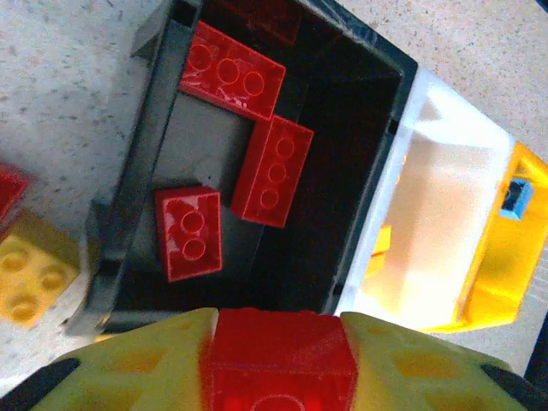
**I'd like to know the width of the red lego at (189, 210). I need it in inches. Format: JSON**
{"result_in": 1.3}

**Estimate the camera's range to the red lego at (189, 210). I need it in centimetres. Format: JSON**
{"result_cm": 18.3}

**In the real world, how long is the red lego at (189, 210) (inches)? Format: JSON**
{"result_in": 2.0}

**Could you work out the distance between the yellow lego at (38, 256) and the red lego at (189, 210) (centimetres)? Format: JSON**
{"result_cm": 7.1}

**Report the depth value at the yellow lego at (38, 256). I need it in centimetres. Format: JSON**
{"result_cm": 13.8}

